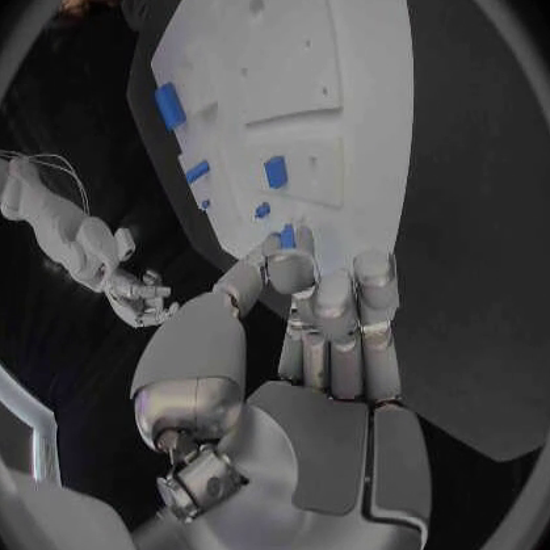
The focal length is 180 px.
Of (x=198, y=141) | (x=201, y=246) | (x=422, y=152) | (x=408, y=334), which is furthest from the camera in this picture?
(x=201, y=246)

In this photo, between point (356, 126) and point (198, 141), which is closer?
point (356, 126)

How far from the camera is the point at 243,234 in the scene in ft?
1.10

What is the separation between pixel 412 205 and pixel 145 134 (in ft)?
2.33

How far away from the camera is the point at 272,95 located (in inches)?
4.95

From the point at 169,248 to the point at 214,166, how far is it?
126.8 cm

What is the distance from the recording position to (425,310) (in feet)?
0.49

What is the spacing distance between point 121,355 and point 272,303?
115.6 cm

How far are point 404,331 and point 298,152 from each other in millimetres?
206

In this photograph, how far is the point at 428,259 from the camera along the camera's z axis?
123 mm

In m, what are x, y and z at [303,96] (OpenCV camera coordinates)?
(0.022, -0.110, 0.111)

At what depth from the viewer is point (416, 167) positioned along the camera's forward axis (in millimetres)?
96

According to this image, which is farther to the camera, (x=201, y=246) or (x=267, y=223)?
(x=201, y=246)

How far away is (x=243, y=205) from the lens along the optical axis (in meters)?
0.27

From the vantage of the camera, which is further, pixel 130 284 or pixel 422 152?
pixel 130 284

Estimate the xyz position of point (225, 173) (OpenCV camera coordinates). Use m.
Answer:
(-0.074, -0.122, 0.247)

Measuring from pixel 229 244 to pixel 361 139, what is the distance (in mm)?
361

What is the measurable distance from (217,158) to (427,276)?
0.28 m

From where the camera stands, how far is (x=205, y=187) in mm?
297

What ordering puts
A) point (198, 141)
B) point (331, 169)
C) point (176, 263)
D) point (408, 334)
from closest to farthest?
1. point (331, 169)
2. point (408, 334)
3. point (198, 141)
4. point (176, 263)

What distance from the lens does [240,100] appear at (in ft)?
0.49

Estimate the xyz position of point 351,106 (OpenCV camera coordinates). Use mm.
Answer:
(54, -97, 101)

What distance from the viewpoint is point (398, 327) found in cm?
19.2
